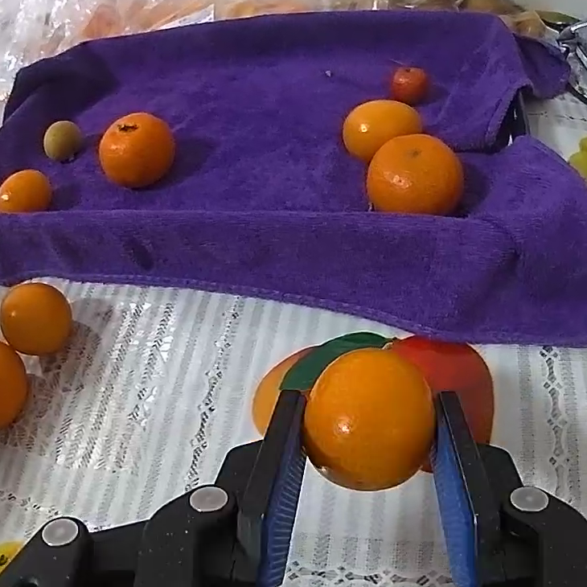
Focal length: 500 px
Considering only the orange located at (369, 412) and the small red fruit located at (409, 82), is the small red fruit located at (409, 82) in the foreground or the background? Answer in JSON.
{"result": "the background"}
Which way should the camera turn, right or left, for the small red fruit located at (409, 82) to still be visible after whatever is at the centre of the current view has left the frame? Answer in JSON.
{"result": "right"}
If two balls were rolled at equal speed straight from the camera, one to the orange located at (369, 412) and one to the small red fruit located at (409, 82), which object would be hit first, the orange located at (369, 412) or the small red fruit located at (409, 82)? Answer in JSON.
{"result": "the orange"}
